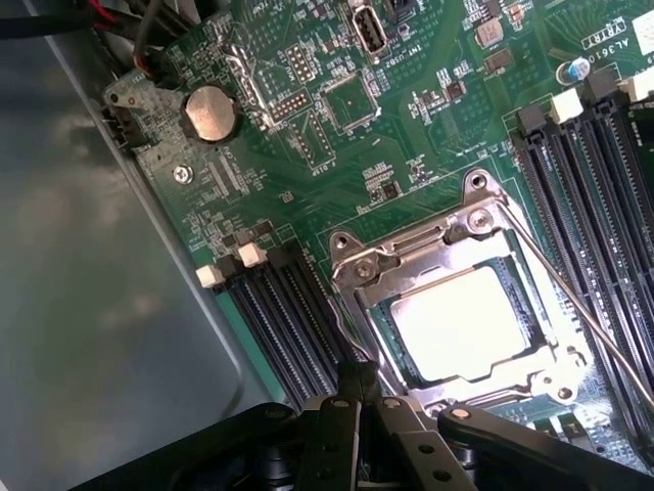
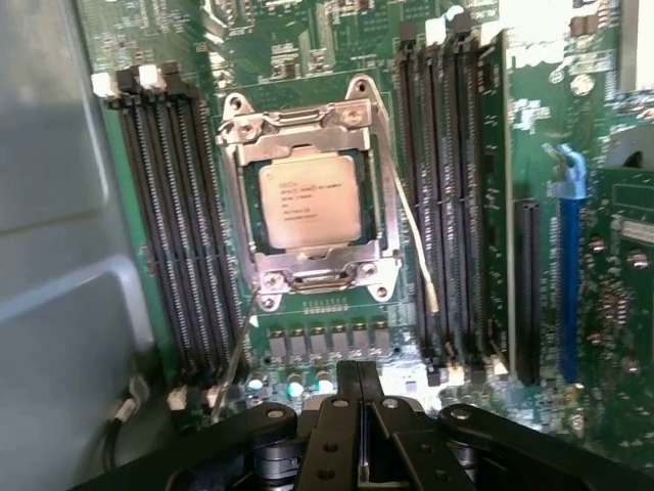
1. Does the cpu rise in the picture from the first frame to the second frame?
yes
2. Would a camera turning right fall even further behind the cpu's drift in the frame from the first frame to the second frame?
yes
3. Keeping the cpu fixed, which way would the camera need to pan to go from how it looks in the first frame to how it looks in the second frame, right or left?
right
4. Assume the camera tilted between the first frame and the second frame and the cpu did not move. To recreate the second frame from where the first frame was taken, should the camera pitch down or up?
down
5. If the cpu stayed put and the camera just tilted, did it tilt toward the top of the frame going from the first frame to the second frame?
no
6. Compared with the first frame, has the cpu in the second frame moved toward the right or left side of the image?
left
